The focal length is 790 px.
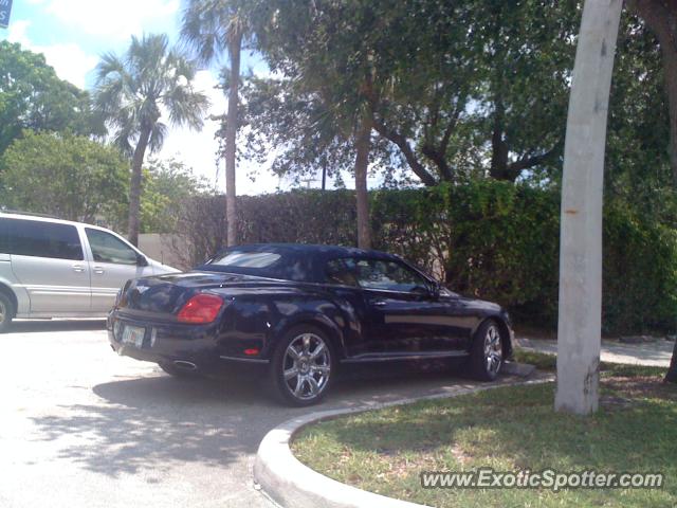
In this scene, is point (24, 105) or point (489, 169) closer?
point (489, 169)

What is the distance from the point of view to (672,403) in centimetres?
728

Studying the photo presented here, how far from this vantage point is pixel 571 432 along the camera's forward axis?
602 centimetres

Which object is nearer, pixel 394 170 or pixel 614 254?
pixel 614 254

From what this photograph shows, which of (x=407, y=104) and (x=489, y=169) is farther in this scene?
(x=489, y=169)

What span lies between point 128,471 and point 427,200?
30.5 feet

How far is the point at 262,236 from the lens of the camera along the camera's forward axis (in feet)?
58.1

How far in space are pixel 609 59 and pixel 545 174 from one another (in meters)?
10.9

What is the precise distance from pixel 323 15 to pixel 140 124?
1264 centimetres

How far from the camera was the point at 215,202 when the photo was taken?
1919 cm

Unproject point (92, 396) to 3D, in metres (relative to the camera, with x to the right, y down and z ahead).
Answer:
(-2.42, 1.40, 7.78)

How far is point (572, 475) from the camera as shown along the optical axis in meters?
5.04

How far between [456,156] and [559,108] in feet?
20.8

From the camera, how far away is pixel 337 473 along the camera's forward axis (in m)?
5.13

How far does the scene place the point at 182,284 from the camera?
7547mm

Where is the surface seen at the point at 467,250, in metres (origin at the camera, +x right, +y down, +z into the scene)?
(2.27, -0.07, 13.94)

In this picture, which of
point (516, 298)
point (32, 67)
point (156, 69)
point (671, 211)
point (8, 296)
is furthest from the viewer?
point (32, 67)

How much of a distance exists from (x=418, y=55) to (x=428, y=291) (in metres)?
3.58

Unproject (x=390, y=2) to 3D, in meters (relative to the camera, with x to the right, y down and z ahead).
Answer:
(0.68, -3.26, 10.26)

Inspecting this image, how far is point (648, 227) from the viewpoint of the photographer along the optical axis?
624 inches

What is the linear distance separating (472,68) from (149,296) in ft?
19.3

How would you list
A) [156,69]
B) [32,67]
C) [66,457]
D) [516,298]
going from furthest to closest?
[32,67], [156,69], [516,298], [66,457]

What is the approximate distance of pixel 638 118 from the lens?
40.5 feet
